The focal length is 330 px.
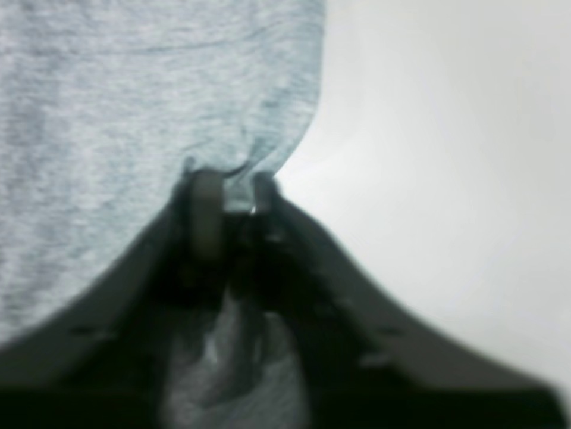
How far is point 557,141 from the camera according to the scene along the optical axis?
0.413 feet

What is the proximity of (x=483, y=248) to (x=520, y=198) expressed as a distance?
0.022 m

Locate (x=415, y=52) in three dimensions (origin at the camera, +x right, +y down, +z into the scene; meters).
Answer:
(0.045, -0.057, 0.119)

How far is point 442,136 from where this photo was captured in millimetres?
122

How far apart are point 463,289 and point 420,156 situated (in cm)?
5.1

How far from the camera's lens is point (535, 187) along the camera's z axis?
12.6 cm

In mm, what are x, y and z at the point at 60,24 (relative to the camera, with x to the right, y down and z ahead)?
(-79, -66, 106)

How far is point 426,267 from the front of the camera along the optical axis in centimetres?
12.4

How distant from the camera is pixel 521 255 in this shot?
5.00 inches

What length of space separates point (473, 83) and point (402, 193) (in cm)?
4.6

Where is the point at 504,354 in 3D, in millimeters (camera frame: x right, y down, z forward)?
(81, 52, 128)

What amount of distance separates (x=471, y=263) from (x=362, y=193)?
0.156 ft

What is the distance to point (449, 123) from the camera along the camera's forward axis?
122mm

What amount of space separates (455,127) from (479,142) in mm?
10

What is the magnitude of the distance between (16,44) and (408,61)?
13.8 cm

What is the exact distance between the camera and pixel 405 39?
0.387 feet

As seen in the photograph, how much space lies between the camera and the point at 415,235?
12.3 cm

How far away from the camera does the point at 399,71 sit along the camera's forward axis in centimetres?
11.9
